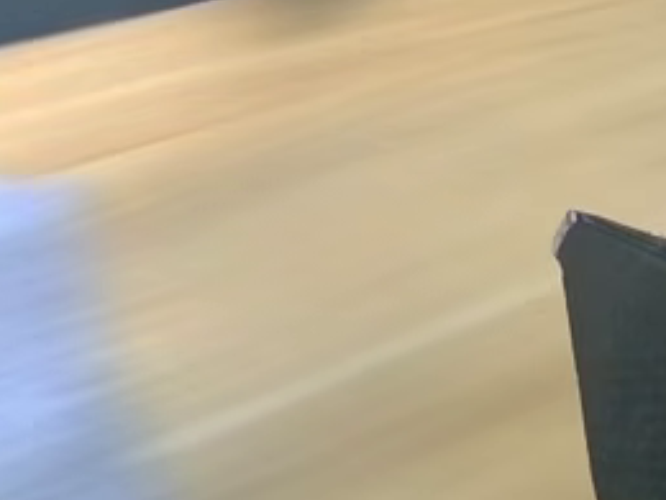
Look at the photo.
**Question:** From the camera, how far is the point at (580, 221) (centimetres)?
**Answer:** about 11.2 cm

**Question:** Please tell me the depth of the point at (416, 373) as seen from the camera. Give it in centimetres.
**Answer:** about 26.3 cm

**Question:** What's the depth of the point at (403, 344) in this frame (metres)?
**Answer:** about 0.264 m

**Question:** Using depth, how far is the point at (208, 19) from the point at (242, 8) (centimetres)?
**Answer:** about 1.1 cm

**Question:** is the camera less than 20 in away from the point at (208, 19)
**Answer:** yes

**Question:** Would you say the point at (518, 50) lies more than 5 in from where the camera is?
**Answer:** yes

